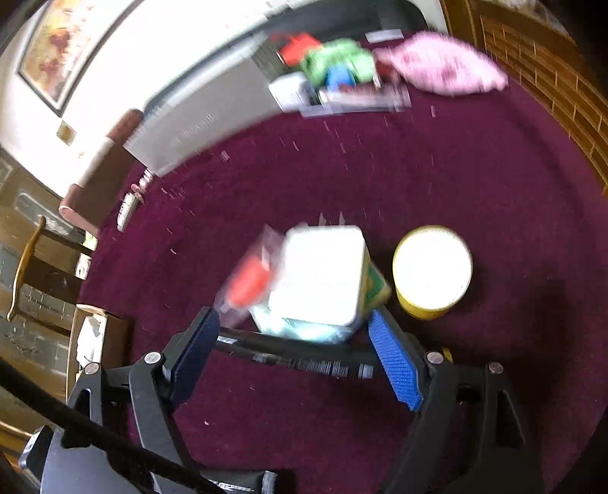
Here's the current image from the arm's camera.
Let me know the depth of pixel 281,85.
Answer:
23.9cm
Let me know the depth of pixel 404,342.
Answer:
7.9cm
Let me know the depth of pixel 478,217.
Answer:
11.8cm
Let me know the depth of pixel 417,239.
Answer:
10.4cm
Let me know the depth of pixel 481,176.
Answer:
12.5cm
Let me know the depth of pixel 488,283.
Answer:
10.0cm
